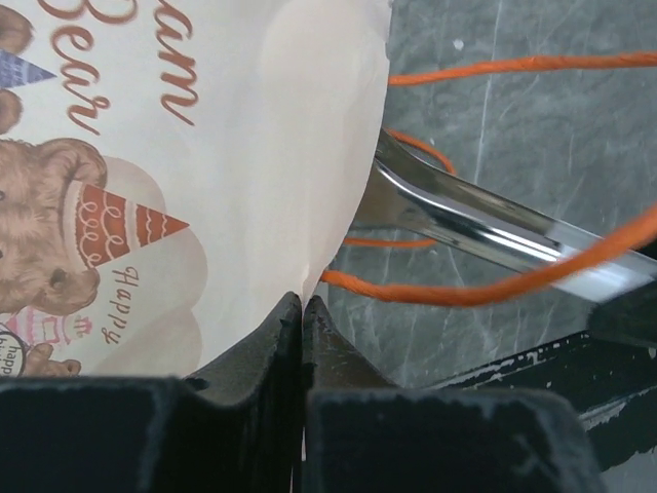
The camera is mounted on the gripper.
Pixel <148, 158> appears at a camera distance of 203 millimetres.
Seen from the camera, pixel <88, 339> lies at a depth of 216 millimetres.
The distance between the camera and pixel <90, 131> comes out to 202 millimetres.
Behind pixel <570, 255>, at a greater camera distance, sits pixel <443, 85>, by 104 millimetres.
distance from pixel <600, 424> to pixel <443, 85> is roughly 285 millimetres
